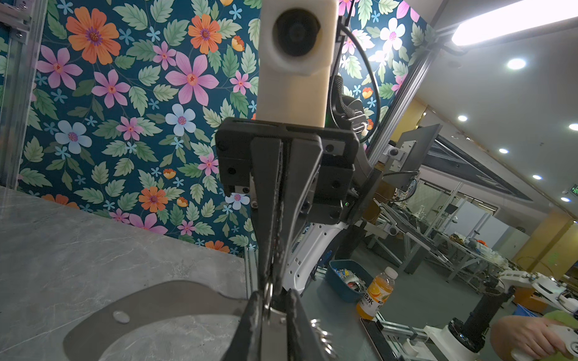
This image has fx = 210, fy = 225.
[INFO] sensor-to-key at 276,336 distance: 6.6 centimeters
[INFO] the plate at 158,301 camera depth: 45.4 centimeters
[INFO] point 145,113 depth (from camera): 59.2 centimeters
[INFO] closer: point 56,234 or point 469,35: point 56,234
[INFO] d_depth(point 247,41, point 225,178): 43.3 centimeters
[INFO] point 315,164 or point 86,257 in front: point 315,164
